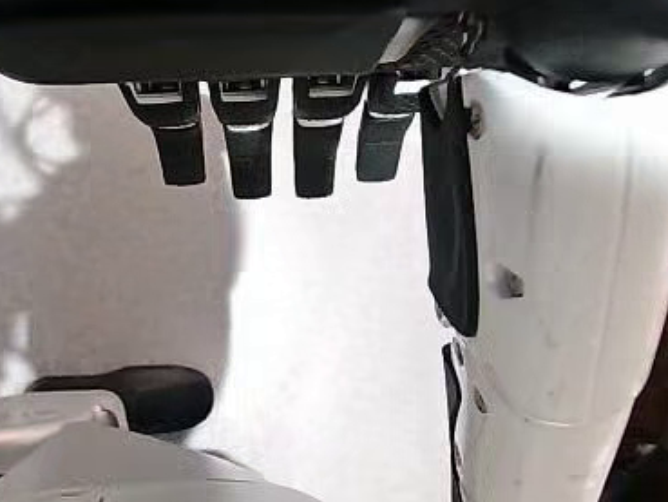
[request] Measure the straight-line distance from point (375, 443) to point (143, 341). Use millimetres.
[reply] 210 mm
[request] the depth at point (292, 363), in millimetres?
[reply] 470 mm
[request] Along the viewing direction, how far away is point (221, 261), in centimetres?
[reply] 45.0 cm
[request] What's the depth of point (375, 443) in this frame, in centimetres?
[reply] 49.4 cm
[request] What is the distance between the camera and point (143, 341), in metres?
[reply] 0.436 m
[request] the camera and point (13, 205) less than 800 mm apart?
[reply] yes
